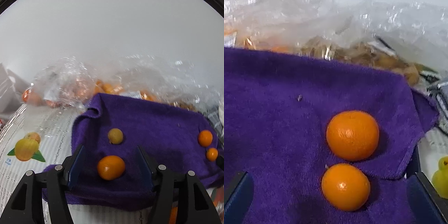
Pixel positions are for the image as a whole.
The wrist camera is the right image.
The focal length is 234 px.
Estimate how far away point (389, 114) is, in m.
0.225
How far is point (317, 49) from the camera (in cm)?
27.9
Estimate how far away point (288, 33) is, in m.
0.273
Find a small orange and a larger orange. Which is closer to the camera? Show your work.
Small orange: at (346, 187), depth: about 14.3 cm
Larger orange: at (352, 135), depth: about 17.3 cm
Compare the depths: 14.3 < 17.3
Closer: small orange
